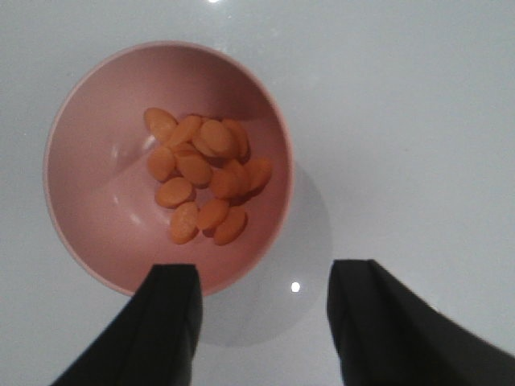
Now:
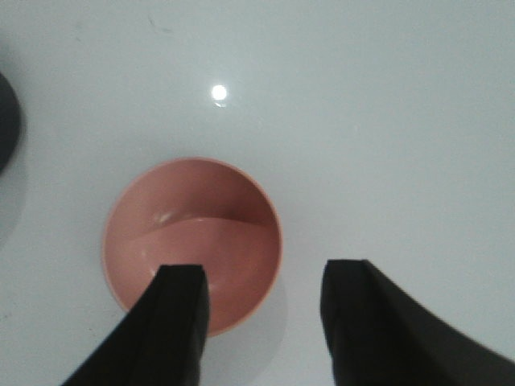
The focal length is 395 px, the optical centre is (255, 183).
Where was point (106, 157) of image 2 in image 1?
[45, 58]
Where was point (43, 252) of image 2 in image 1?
[14, 191]
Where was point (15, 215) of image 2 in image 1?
out of view
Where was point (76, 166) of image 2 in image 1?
[15, 80]
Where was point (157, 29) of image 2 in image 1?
out of view
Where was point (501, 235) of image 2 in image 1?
out of view
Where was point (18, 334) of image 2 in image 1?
[19, 287]
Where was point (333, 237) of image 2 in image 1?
[360, 71]
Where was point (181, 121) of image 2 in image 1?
out of view
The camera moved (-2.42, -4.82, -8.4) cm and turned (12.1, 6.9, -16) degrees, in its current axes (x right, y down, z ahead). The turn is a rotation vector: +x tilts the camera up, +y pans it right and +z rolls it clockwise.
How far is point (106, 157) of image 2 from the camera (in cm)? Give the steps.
Match in image 1: (45, 58)
Lens distortion: small
Corrected for the turn = (45, 58) rotated by (-12.1, -6.9, 16) degrees = (28, 80)
Parallax in x = 28 - 106 = -78 px
Pixels from centre = 28 - 255 = -227 px
Depth = (focal length * move right - pixels from centre * move ahead) / parallax = (395 * (-2.42) - (-227) * (-8.4)) / (-78) = (-955.9 - 1906.8) / (-78) = -2862.7 / (-78) = 36.7 cm
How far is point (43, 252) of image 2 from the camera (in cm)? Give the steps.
Match in image 1: (14, 191)
Lens distortion: small
Corrected for the turn = (14, 191) rotated by (-12.1, -6.9, 16) degrees = (-63, 198)
Parallax in x = -63 - 43 = -106 px
Pixels from centre = -63 - 255 = -318 px
Depth = (focal length * move right - pixels from centre * move ahead) / parallax = (395 * (-2.42) - (-318) * (-8.4)) / (-106) = (-955.9 - 2671.2) / (-106) = -3627.1 / (-106) = 34.2 cm
